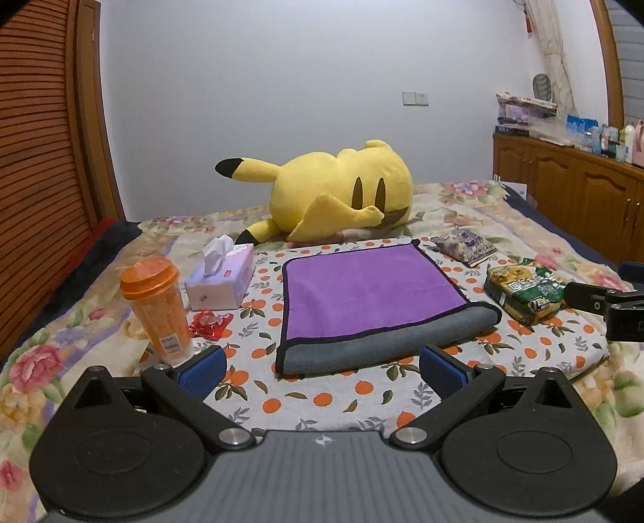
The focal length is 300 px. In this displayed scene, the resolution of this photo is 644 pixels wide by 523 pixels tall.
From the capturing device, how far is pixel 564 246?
2.085 ft

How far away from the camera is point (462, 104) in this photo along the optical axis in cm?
159.2

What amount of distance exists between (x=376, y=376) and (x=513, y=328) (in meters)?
0.226

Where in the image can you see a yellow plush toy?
(342, 197)

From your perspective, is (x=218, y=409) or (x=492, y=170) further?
(x=492, y=170)

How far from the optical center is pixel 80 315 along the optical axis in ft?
1.525

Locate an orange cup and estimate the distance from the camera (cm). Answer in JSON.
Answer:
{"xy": [155, 306], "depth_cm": 32.2}

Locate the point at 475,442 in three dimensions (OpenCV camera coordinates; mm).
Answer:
(33, 36, 53)

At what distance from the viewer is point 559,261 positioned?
0.581m

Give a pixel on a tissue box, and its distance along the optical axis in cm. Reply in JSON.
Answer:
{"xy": [221, 282], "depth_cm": 46.5}

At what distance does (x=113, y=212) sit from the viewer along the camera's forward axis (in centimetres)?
155.5

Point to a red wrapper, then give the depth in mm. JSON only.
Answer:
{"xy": [209, 324], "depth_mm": 429}

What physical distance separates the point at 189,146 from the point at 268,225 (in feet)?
4.022

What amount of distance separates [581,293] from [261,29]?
1948 mm

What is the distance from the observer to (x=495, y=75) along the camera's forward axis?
58.12 inches

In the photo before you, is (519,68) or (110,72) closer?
(110,72)

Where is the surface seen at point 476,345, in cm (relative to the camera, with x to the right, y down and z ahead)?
(20.3, 9.0, 35.8)

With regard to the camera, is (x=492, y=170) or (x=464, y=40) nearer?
(x=464, y=40)

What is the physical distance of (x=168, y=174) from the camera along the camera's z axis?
1.645 meters

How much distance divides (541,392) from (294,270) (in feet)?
1.749

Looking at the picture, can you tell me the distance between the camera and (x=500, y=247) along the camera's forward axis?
0.649 m

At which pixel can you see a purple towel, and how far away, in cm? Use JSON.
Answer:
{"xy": [370, 290], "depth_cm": 50.3}

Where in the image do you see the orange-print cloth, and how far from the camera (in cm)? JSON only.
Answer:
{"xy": [322, 402], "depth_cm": 31.0}
